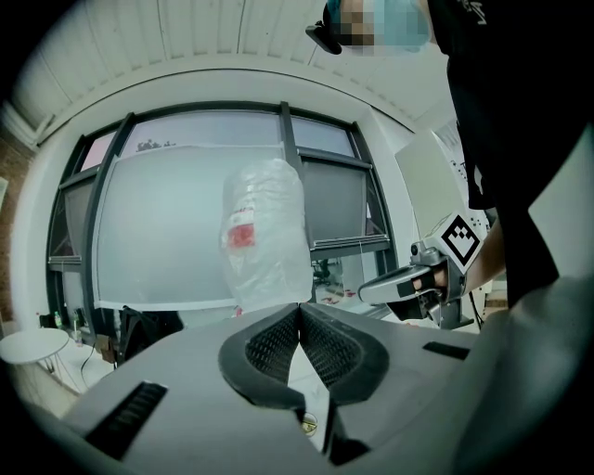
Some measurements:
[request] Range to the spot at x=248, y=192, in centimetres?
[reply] The spot at x=248, y=192 sits 36.0 centimetres from the camera.
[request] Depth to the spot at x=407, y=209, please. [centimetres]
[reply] From the viewpoint of this photo, the spot at x=407, y=209 is 111.4 centimetres away.
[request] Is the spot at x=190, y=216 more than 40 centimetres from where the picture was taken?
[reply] Yes
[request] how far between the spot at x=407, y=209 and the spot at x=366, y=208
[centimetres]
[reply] Measured point to point, the spot at x=407, y=209 and the spot at x=366, y=208 are 44.3 centimetres apart.
